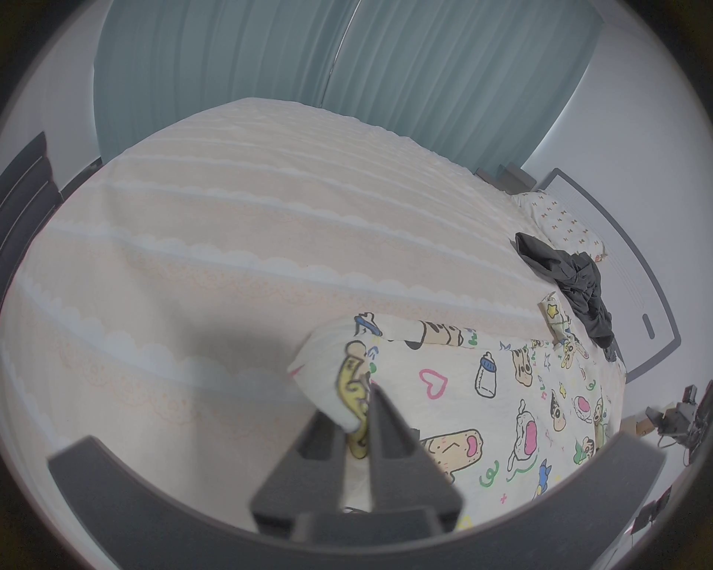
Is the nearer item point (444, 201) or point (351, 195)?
point (351, 195)

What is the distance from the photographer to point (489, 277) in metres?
0.223

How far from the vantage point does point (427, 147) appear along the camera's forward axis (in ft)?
3.493

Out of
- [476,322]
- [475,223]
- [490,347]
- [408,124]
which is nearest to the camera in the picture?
[490,347]

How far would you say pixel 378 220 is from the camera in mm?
203

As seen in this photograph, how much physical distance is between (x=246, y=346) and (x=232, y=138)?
0.347 m

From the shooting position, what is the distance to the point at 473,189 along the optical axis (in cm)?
55.0

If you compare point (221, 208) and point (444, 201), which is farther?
point (444, 201)

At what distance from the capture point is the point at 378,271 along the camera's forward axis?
6.12 inches

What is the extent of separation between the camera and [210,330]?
0.284 feet

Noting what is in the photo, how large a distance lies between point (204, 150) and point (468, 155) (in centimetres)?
162.0

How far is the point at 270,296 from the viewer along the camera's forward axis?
0.111 meters

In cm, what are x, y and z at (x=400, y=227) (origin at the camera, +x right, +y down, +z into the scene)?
(5.2, -6.6, 21.2)

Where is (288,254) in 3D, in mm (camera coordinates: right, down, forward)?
(-48, -22, 135)

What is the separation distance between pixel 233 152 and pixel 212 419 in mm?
304

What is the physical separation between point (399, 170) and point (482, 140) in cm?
135.1

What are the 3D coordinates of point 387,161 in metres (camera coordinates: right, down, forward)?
(0.072, -0.271, 0.376)

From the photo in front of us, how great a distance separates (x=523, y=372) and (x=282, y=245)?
0.808ft

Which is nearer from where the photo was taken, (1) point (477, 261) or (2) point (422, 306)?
(2) point (422, 306)

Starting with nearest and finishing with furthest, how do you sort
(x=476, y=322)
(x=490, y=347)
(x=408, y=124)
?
(x=490, y=347) → (x=476, y=322) → (x=408, y=124)

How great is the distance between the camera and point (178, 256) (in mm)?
102

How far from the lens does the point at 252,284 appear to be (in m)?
0.111
